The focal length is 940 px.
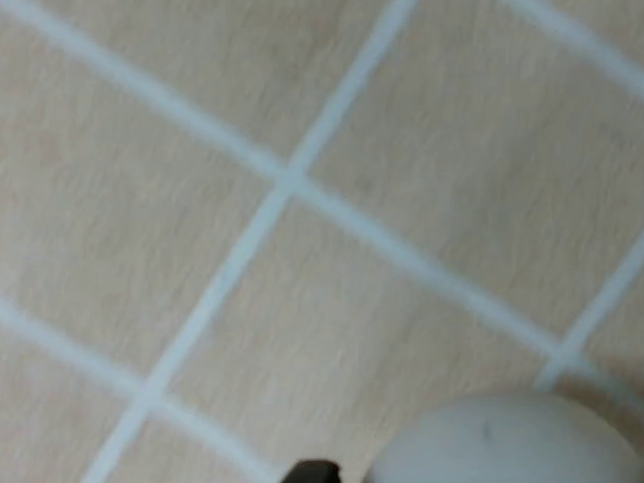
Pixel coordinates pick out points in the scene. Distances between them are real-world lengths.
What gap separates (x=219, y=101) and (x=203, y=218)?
1.7 cm

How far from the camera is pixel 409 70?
0.428 ft

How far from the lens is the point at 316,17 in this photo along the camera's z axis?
13.2 centimetres

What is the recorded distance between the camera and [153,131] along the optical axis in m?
0.137

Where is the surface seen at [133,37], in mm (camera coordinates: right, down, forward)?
(-25, -28, 136)

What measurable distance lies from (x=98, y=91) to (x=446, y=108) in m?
0.048

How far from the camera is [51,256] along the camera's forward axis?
0.142m

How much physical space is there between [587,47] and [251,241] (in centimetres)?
5.4

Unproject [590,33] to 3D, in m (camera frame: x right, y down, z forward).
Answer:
(0.036, -0.028, 0.126)

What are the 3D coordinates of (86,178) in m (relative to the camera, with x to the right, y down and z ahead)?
(-0.032, -0.009, 0.140)

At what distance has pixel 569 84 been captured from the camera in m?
0.127

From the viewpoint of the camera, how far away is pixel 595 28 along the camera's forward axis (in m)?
0.126

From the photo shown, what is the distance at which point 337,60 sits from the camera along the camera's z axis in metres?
0.132

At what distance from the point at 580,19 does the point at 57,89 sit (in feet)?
0.237

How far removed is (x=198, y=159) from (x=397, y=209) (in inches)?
1.12

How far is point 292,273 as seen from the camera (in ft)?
0.448

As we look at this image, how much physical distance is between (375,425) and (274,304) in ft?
0.075

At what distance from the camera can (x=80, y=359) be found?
14.3cm
